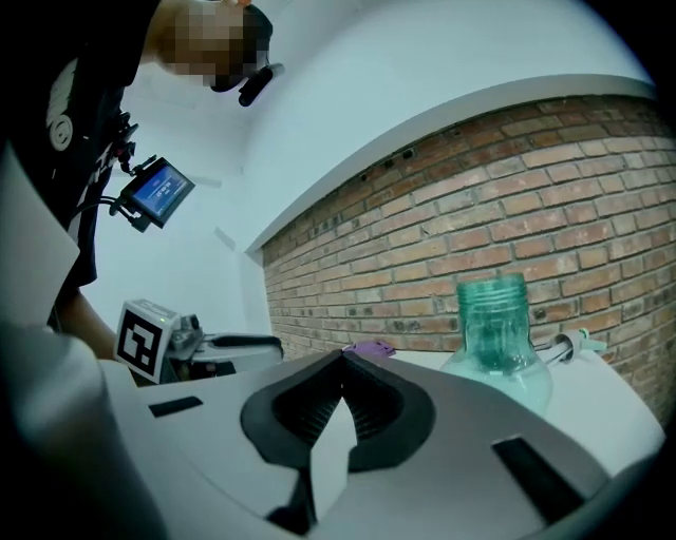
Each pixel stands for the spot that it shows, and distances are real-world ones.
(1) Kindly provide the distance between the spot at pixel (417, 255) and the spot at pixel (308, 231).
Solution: Around 58.2 cm.
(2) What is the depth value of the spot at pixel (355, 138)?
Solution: Around 44.7 cm.
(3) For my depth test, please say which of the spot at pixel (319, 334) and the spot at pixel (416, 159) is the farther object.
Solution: The spot at pixel (319, 334).
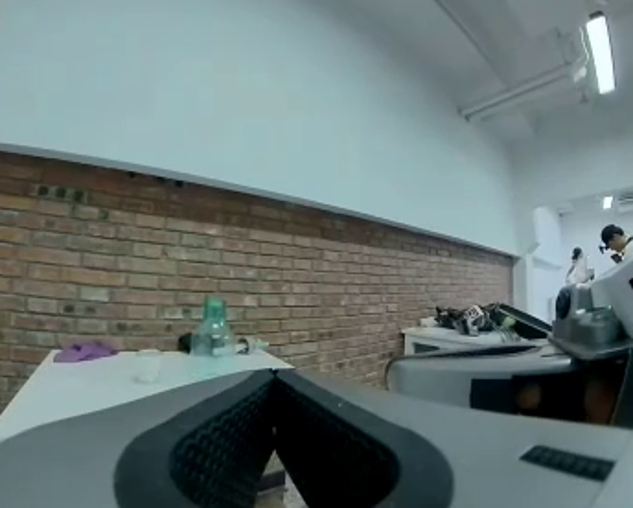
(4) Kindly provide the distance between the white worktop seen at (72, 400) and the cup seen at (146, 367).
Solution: Around 20.0 cm.
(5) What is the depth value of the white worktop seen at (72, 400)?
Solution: Around 45.6 cm.
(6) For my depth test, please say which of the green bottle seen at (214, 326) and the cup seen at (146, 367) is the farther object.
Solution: The green bottle.
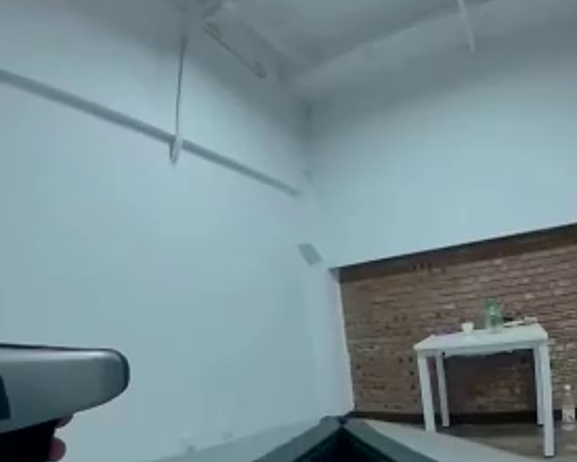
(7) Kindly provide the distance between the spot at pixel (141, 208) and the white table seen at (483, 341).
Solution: Around 217.2 cm.
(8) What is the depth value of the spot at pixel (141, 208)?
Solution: Around 175.5 cm.
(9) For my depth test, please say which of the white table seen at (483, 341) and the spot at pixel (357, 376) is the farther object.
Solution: The spot at pixel (357, 376).
